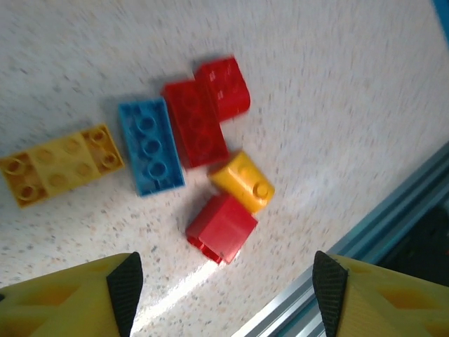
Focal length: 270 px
For my lab report, what is the width of the blue brick located at (151, 156)?
1: 1 centimeter
2: 3 centimeters
3: 2 centimeters

2

width of the red block located at (221, 228)?
1: 2 centimeters
2: 4 centimeters

2

Seen from the camera, which is farther off, the yellow block located at (242, 180) or the yellow brick located at (59, 163)?
1: the yellow brick
2: the yellow block

2

